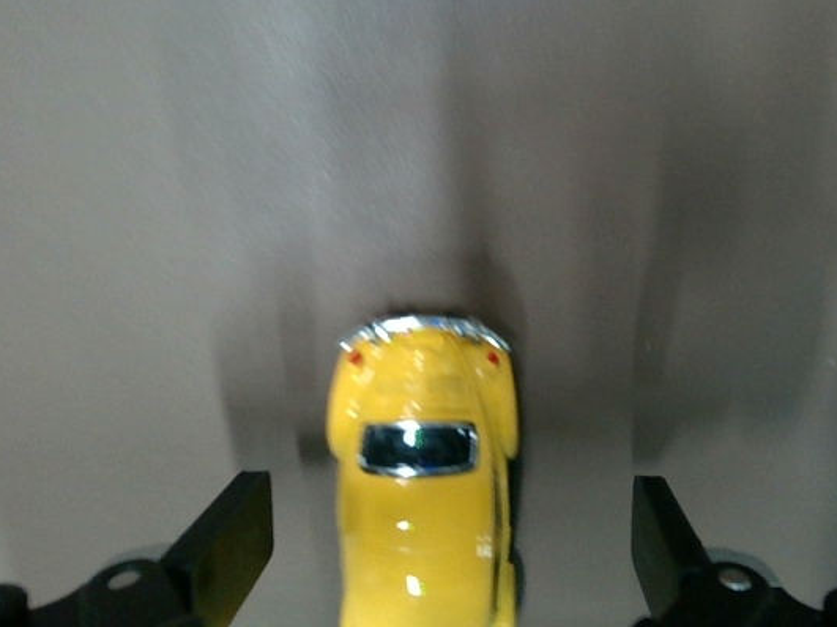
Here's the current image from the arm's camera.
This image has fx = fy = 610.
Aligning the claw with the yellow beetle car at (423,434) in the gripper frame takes zero centimetres to the left and three centimetres up.
